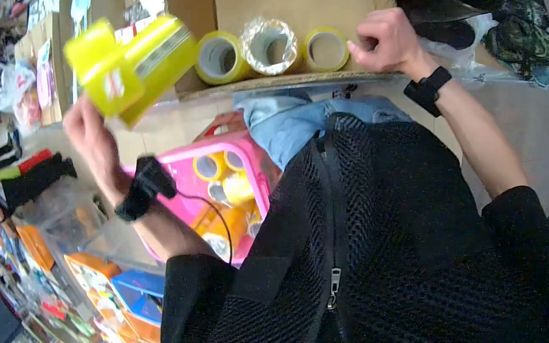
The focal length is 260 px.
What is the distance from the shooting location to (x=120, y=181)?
269 millimetres

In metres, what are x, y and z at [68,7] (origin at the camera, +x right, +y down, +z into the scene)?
(-0.667, -0.499, 0.511)

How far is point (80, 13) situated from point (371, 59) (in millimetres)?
820

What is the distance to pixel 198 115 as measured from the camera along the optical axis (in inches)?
53.92

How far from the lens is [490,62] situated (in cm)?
41.0

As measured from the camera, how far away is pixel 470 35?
394 mm

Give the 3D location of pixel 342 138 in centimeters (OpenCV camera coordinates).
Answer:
(8.6, -4.0, 32.0)

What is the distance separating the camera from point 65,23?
52.2cm

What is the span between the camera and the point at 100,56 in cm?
17.8

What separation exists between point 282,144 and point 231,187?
308mm

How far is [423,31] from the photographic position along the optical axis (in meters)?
0.400

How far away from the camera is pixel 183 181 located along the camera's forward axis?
1.029 meters

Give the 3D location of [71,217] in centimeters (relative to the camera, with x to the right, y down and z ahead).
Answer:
(-162.1, 42.6, 161.7)

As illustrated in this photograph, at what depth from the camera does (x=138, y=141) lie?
1.583 meters
